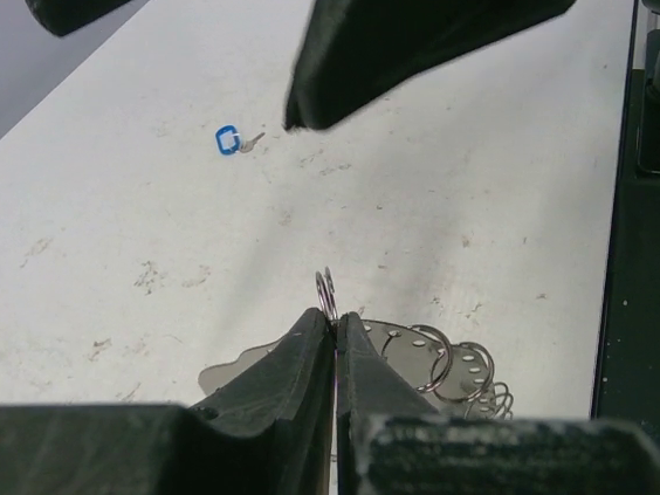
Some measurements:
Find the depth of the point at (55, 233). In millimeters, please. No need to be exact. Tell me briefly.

Around 507 mm.

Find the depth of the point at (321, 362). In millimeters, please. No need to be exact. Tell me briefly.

Around 111 mm.

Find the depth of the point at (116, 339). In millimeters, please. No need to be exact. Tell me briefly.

Around 402 mm.

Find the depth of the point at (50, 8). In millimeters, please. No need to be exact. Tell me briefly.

Around 141 mm.

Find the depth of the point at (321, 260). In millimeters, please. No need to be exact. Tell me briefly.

Around 403 mm.

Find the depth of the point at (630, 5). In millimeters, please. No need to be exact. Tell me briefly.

Around 526 mm.

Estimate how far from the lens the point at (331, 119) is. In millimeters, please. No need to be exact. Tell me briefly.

About 98 mm.

